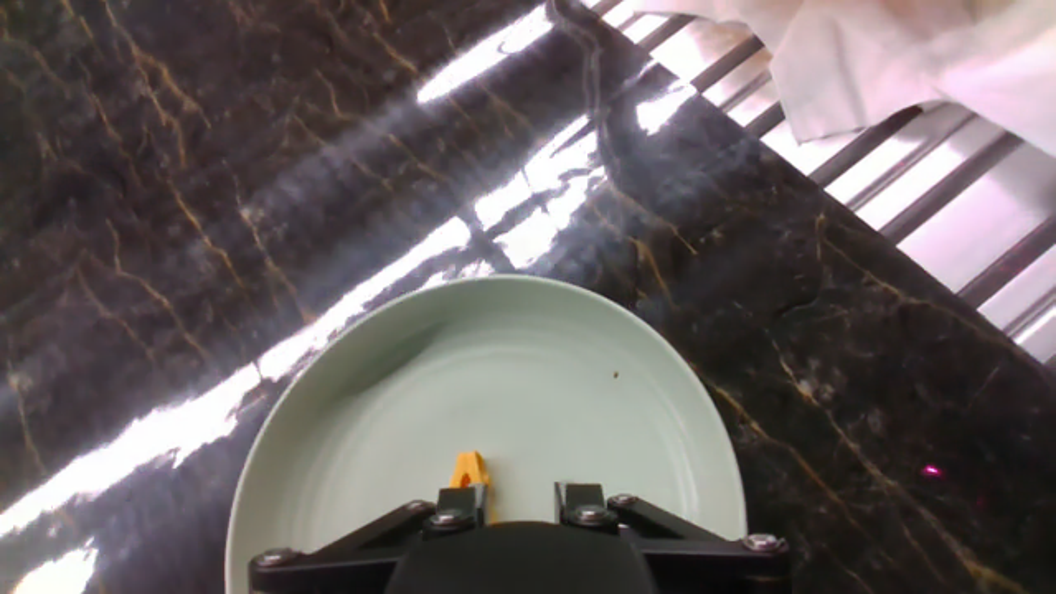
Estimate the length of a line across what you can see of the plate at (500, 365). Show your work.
Actual size ≈ 17.9 cm
Edge pixels: (253, 447), (709, 396)
Size in pixels = √((709 - 253)² + (447 - 396)²) = 459 px
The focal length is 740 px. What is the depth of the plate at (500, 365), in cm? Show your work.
Depth = focal length × actual size / size in pixels = 740 × 17.9 / 459 = 28.9 cm
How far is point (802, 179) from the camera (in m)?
0.34
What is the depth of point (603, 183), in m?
0.35
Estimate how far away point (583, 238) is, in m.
0.34
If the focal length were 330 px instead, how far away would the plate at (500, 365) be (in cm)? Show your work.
Depth = focal length × actual size / size in pixels = 330 × 17.9 / 459 = 12.9 cm
